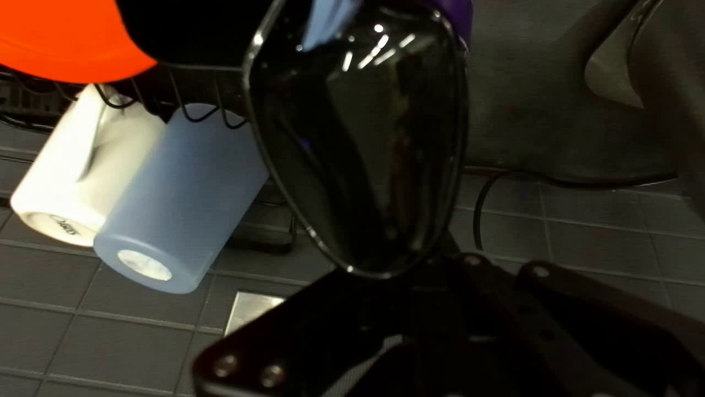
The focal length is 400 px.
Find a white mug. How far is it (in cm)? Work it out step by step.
Pixel: (103, 137)
Edge pixels: (43, 233), (122, 109)
Span in pixels = sqrt((122 - 43)^2 + (233 - 109)^2) = 147 px
Physical span ≈ 10.5 cm
Distance = focal length * physical span / span in pixels = 400 * 10.5 / 147 = 28.6 cm
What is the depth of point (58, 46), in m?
0.217
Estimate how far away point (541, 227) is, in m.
0.382
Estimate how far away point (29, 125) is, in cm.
36.0
